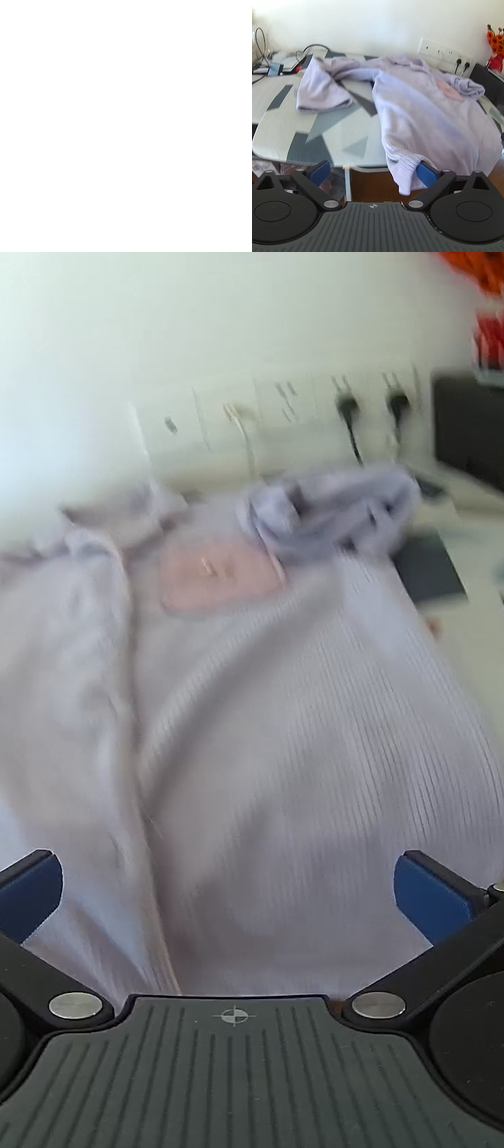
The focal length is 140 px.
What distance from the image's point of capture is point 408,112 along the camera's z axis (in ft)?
1.11

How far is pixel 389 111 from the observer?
32.5 cm

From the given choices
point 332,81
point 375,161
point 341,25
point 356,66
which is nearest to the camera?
point 375,161

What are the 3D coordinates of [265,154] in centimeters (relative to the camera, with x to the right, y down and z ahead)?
(-19.7, 4.9, 19.3)

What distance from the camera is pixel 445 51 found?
71.7 centimetres

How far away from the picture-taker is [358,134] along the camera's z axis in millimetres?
287

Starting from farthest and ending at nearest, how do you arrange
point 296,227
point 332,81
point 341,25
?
point 341,25, point 332,81, point 296,227

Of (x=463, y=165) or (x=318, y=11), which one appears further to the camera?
(x=318, y=11)

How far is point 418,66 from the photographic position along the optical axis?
56.8 cm

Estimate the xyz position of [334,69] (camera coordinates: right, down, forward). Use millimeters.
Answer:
(-131, -173, 399)

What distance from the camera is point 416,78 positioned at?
1.677ft

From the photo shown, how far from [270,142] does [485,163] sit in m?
0.56

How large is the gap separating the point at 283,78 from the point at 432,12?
0.77 metres

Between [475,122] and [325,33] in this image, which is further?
[325,33]

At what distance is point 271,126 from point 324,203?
0.853 ft

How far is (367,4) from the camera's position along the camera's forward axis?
491 mm

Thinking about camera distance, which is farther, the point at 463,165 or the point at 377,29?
the point at 377,29

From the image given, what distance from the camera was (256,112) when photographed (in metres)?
0.24

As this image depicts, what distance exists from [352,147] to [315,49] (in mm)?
597

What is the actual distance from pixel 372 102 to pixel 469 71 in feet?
2.85

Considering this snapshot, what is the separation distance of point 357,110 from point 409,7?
0.62 metres

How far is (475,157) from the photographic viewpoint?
0.859 ft

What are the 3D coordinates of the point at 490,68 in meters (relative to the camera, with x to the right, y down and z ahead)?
(0.759, -0.388, 0.689)
